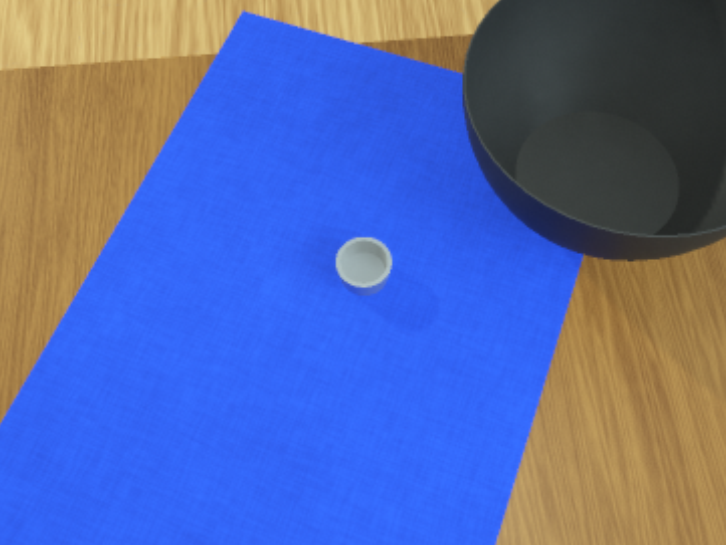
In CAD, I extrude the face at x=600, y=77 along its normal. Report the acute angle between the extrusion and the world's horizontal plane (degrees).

35 degrees

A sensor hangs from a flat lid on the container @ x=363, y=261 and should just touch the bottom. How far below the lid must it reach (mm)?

12 millimeters

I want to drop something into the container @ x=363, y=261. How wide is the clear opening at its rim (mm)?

27 millimeters

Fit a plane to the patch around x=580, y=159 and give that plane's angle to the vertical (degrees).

90 degrees

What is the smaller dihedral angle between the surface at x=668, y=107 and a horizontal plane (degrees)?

54 degrees

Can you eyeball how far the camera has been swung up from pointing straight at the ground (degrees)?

25 degrees

